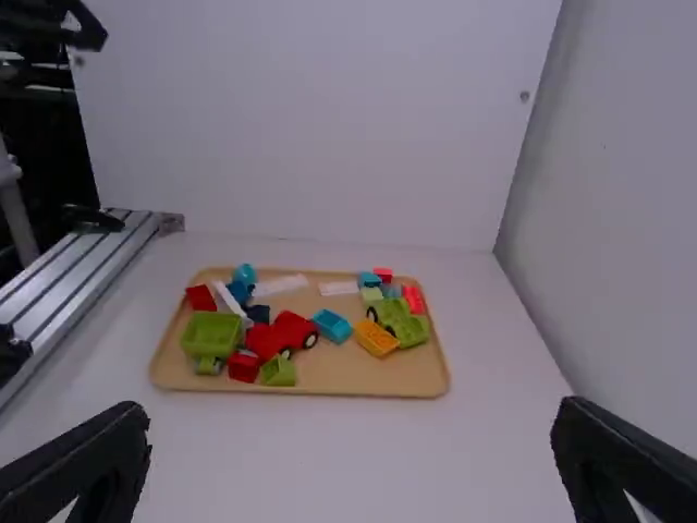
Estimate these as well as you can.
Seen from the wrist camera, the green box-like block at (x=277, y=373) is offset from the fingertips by 0.089 m left.
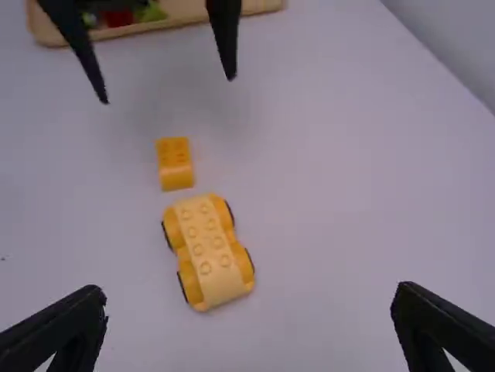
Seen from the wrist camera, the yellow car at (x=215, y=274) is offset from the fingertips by 0.026 m left.
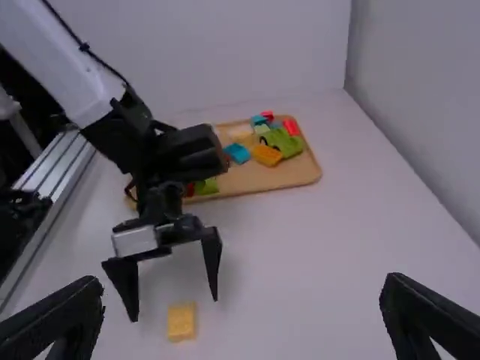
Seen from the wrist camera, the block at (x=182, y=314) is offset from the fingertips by 0.074 m left.
